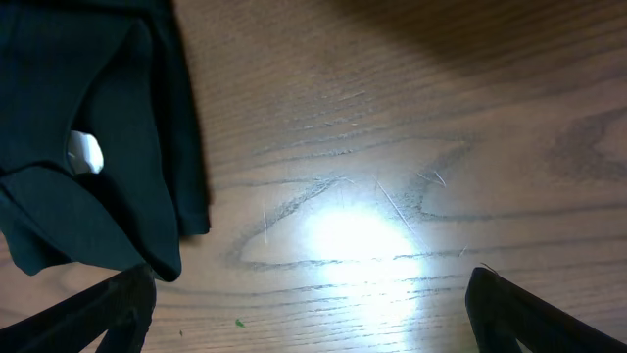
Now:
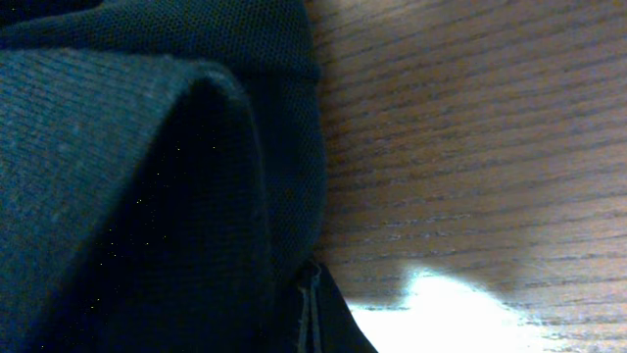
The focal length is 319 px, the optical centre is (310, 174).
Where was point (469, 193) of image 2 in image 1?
[264, 39]
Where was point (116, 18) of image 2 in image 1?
out of view
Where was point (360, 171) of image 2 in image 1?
[223, 37]
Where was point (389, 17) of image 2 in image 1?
out of view
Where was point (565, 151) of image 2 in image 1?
[292, 16]
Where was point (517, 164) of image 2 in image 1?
[278, 24]
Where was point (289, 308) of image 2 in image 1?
on the gripper
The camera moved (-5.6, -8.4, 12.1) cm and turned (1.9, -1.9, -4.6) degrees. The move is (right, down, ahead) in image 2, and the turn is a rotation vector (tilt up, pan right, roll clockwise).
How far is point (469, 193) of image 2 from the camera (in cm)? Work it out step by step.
Match in image 1: (264, 39)
Lens distortion: small
Corrected for the turn = (264, 39) rotated by (-1.9, 1.9, 4.6) degrees = (286, 49)
Disparity in x = 286 - 469 = -183 px
Pixels from centre = 286 - 310 = -24 px
Depth = (focal length × move right - pixels from centre × move ahead) / disparity = (319 × (-5.6) - (-24) × 12.1) / (-183) = (-1786.4 - (-290.4)) / (-183) = -1496 / (-183) = 8.2 cm
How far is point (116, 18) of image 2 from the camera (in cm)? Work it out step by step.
Match in image 1: out of view, so can't triangulate
Depth ≈ 7.2 cm
